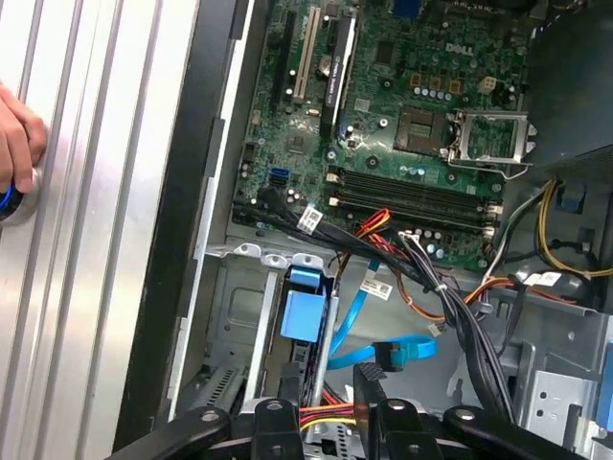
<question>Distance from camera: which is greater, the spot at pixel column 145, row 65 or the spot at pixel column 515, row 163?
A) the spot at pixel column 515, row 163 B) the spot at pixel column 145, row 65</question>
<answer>B</answer>
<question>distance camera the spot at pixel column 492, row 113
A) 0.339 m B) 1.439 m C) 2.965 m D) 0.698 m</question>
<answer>A</answer>
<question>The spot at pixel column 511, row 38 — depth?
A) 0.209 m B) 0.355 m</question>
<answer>B</answer>
